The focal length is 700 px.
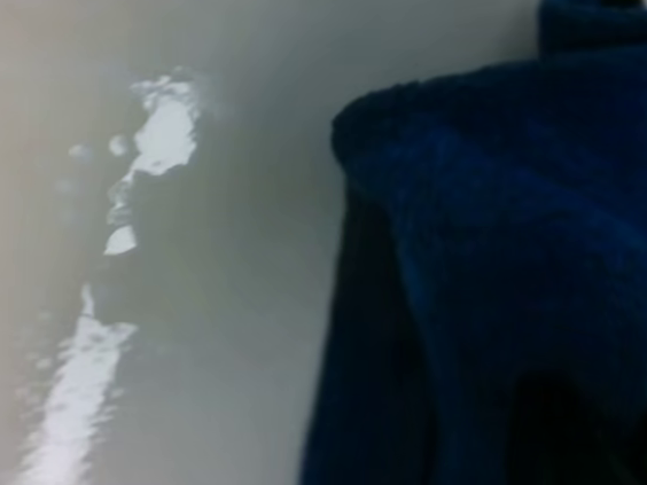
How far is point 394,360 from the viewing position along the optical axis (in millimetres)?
130

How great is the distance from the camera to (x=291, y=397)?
0.477 feet

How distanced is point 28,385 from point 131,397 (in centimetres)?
1.9

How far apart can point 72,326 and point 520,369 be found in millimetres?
81

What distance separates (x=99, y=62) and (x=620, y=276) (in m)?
0.093

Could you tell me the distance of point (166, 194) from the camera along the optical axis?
0.423 ft

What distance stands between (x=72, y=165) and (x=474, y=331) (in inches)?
2.96

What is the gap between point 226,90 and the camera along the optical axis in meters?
0.127

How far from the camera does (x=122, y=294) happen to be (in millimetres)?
132

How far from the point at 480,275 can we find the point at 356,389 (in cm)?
3.4

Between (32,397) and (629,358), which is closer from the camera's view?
(629,358)

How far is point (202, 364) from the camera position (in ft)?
0.455

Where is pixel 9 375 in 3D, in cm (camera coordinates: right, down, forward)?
(-5.9, 2.5, 13.0)

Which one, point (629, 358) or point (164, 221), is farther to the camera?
point (164, 221)

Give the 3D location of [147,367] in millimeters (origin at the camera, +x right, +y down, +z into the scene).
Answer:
(-34, 24, 136)

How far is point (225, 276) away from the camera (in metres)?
0.135

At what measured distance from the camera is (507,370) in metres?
0.112

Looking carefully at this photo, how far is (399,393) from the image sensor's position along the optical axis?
0.129 meters

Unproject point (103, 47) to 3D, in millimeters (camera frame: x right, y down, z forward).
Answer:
(-38, -34, 120)

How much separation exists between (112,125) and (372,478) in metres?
0.080
